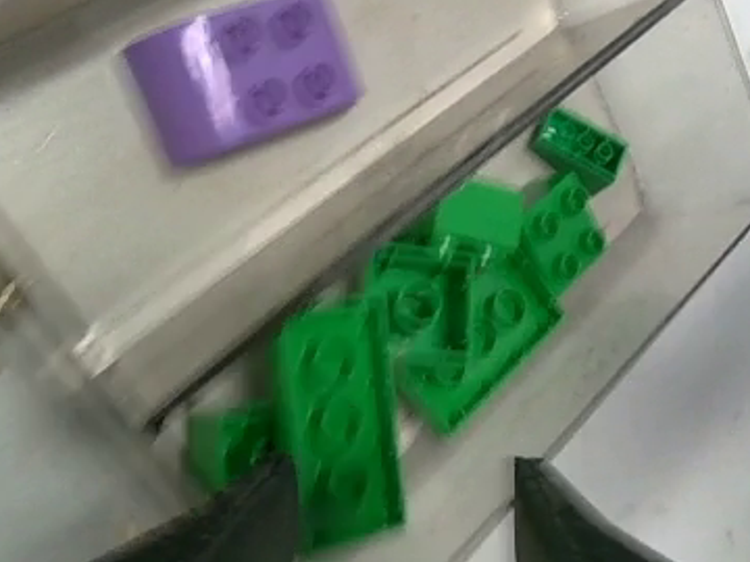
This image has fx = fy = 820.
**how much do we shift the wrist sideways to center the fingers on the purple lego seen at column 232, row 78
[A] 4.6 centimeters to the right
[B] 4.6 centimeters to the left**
[B] 4.6 centimeters to the left

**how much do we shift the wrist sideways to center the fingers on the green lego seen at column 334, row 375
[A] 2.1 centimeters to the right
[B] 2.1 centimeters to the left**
[B] 2.1 centimeters to the left

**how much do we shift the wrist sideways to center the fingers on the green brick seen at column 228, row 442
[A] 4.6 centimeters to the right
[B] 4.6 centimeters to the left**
[B] 4.6 centimeters to the left

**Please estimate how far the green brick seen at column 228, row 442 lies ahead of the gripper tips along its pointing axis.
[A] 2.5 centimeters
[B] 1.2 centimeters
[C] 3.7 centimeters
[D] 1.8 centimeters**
[C] 3.7 centimeters

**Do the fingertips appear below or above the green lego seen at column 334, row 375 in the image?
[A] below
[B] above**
[A] below

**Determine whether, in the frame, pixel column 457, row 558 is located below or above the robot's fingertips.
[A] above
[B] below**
[B] below

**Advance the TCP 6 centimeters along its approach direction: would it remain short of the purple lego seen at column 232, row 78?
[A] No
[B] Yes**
[B] Yes

